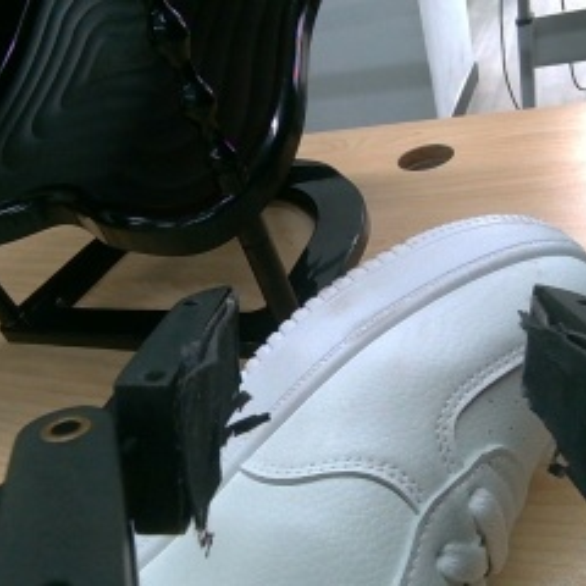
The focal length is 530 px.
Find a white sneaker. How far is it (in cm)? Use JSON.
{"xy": [369, 494], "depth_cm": 12.6}
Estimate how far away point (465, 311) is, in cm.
14.9
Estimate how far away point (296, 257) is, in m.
0.391
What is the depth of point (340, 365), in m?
0.146
